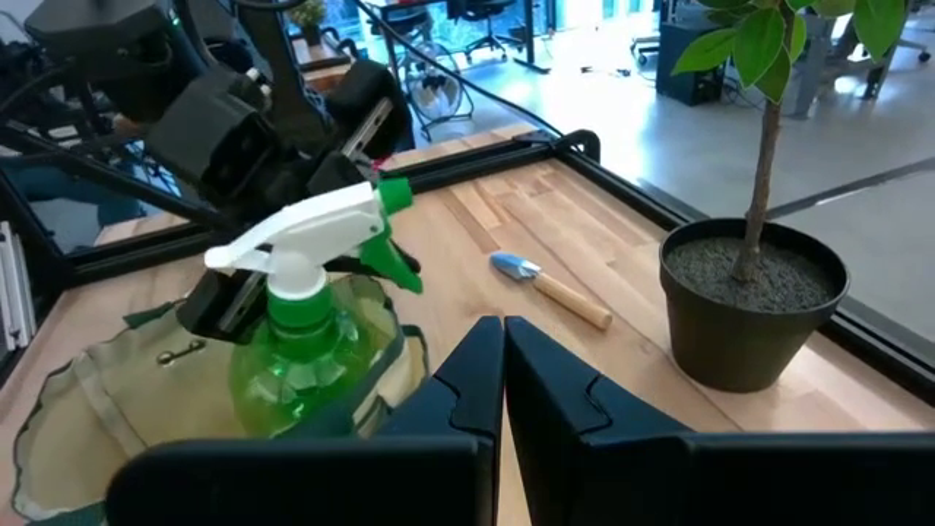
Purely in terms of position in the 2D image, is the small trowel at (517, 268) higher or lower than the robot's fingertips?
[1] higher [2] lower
1
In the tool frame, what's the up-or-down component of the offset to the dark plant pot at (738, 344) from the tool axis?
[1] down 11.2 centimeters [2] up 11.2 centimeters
1
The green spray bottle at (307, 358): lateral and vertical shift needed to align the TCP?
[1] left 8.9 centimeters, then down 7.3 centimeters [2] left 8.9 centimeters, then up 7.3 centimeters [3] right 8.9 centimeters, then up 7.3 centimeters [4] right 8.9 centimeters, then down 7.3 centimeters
1
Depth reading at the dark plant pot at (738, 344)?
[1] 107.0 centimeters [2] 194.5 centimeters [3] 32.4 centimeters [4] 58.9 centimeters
3
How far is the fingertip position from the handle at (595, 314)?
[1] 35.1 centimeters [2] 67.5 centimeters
1
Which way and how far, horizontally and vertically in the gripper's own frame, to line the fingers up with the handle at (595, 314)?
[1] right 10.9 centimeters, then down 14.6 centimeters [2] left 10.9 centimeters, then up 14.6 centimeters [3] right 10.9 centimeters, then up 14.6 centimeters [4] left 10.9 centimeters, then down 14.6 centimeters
1
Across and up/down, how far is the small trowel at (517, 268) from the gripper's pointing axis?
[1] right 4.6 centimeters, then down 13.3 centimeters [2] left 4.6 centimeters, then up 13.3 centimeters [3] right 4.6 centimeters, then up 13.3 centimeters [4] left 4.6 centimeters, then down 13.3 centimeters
1
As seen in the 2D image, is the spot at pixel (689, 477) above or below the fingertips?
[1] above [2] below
2
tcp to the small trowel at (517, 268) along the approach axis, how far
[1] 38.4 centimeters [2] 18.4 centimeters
1
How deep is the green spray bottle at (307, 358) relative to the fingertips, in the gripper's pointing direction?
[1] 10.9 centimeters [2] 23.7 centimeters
1
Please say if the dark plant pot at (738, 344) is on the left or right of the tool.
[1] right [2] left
1
